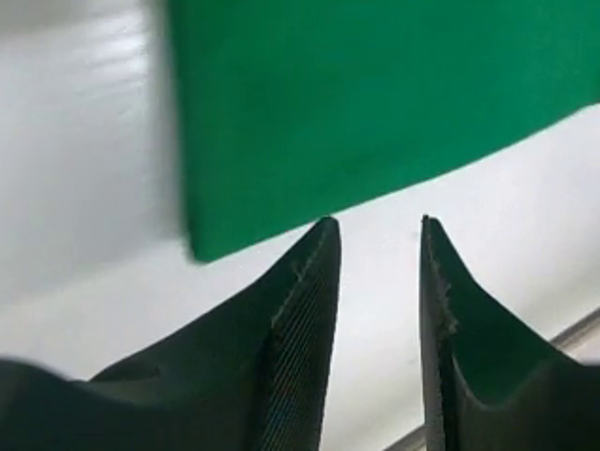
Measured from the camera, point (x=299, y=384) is 0.106 m away.
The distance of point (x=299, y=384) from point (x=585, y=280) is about 0.332 m.
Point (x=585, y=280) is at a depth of 0.398 m.
